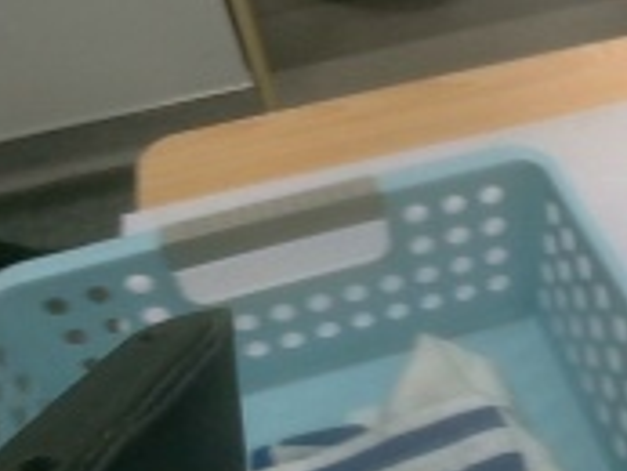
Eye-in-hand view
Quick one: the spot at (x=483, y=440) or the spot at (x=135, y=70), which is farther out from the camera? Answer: The spot at (x=135, y=70)
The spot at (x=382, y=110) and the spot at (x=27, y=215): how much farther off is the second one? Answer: 99.4 cm
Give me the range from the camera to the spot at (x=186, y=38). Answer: 146.4 cm
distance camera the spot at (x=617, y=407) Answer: 25.4 cm
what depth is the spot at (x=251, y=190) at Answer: 43.6 cm
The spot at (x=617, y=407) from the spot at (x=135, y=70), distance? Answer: 134.0 cm
